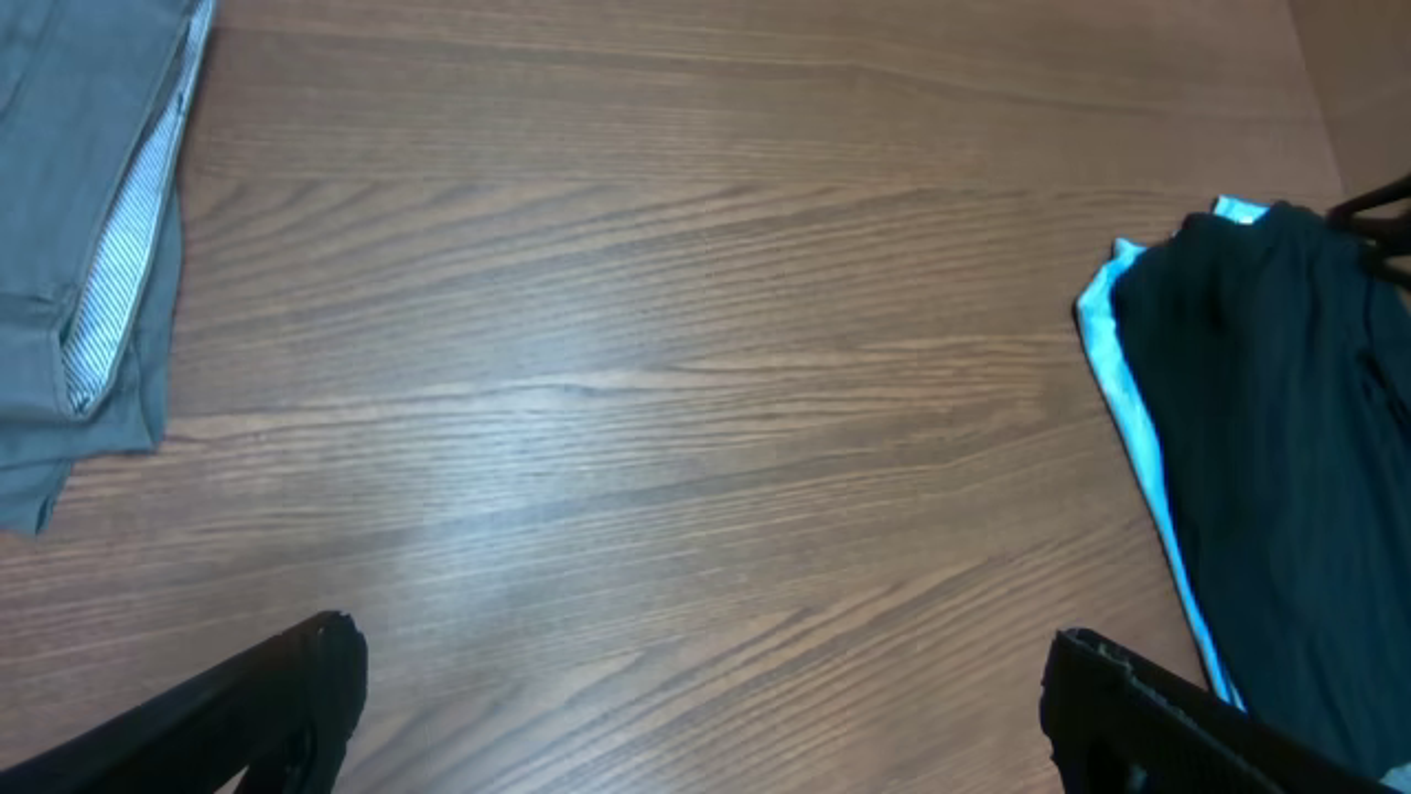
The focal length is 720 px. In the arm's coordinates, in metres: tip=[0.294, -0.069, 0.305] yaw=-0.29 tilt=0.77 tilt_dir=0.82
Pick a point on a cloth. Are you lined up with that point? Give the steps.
Cloth: pixel (100, 56)
Spot straight below the gripper: (471, 578)
Gap right in the picture ≈ -0.174 m
Gap up in the picture ≈ 0.219 m
Picture right, in the arm's axes = (cos(yaw), sin(yaw)) = (cos(-0.29), sin(-0.29)) = (0.958, -0.286)
Picture up, in the arm's axes = (-sin(yaw), cos(yaw)) = (0.286, 0.958)
Move = gap right × picture right + gap up × picture up = -0.174 × (0.958, -0.286) + 0.219 × (0.286, 0.958) = (-0.104, 0.260) m
Target = tip + move = (0.294, -0.069) + (-0.104, 0.260) = (0.190, 0.191) m
Distance to move = √((-0.104)² + 0.260²) = 0.280 m
Lined up (within 0.02 m)? 0.280 ≥ 0.02, so no
